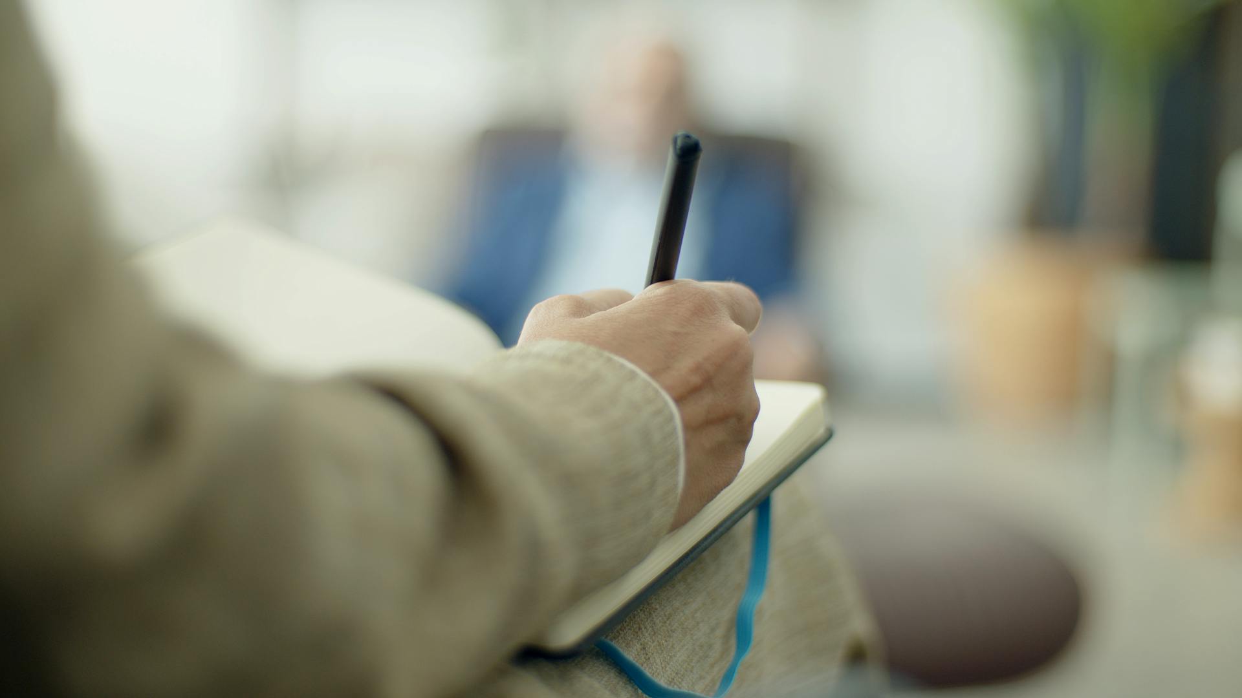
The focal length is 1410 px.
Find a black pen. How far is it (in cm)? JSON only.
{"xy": [673, 207], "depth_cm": 61.5}
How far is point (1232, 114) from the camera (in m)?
2.404
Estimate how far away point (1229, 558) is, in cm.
176.1
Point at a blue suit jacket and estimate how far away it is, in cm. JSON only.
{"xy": [541, 198], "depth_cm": 171.8}
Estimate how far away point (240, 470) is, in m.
0.444
